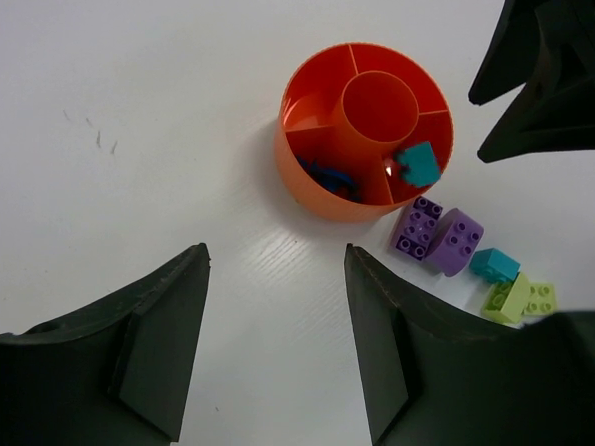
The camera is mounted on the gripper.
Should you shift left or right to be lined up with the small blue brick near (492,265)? Right
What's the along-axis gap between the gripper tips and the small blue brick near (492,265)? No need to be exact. 12 cm
